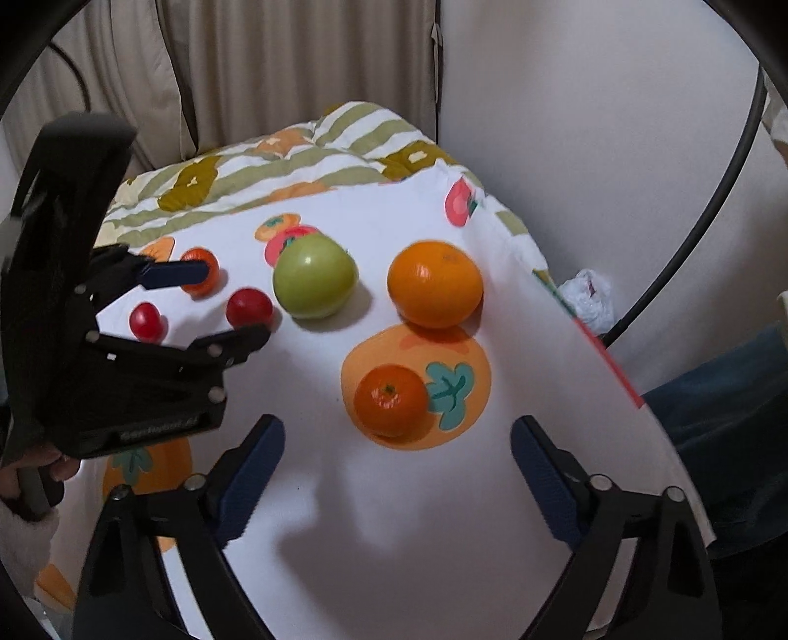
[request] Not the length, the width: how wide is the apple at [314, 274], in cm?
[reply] 5.2
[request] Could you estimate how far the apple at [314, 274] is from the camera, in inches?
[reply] 6.7
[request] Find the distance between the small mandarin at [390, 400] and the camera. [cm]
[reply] 13.9
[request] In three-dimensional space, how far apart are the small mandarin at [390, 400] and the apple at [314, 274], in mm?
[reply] 85
